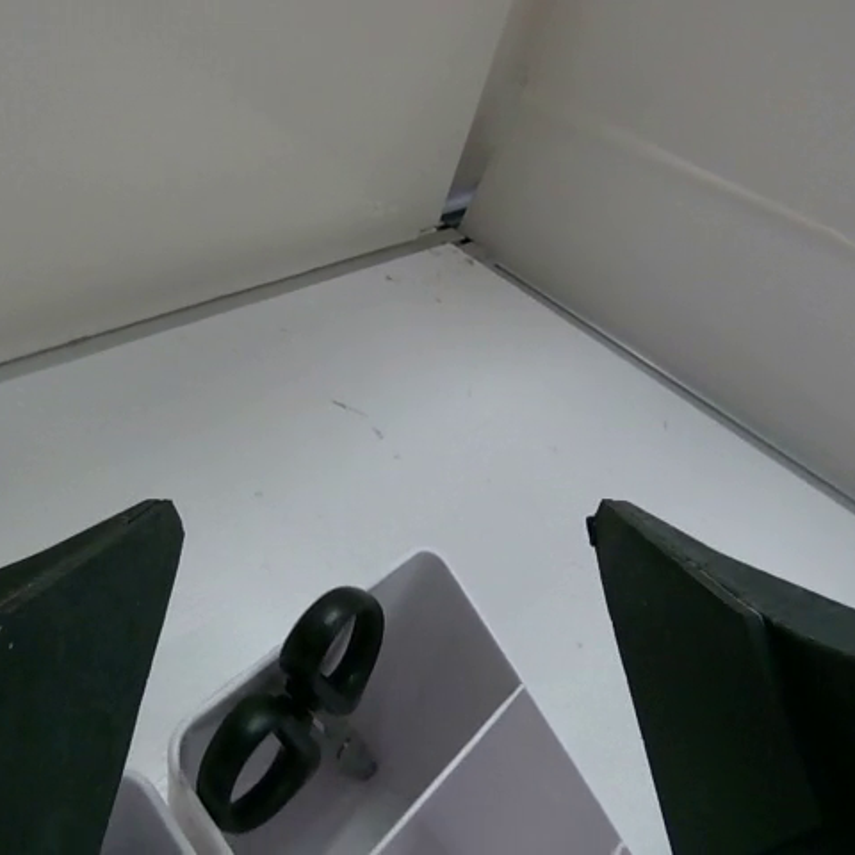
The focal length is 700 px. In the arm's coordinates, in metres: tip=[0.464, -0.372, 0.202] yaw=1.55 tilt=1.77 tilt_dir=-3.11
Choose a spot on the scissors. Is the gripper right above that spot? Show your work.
Scissors: pixel (307, 713)
Where the gripper would land: (351, 611)
Error right in the picture ≈ -0.006 m
Error up in the picture ≈ -0.016 m
Picture right, in the arm's axes = (cos(yaw), sin(yaw)) = (cos(1.55), sin(1.55)) = (0.021, 1.000)
Picture up, in the arm's axes = (-sin(yaw), cos(yaw)) = (-1.000, 0.021)
Move = error right × picture right + error up × picture up = -0.006 × (0.021, 1.000) + (-0.016) × (-1.000, 0.021) = (0.016, -0.006) m
New position = tip + move = (0.464, -0.372) + (0.016, -0.006) = (0.480, -0.378) m
Distance to move = √(0.016² + (-0.006)²) = 0.017 m
Lined up (within 0.02 m)? 0.017 < 0.02, so yes
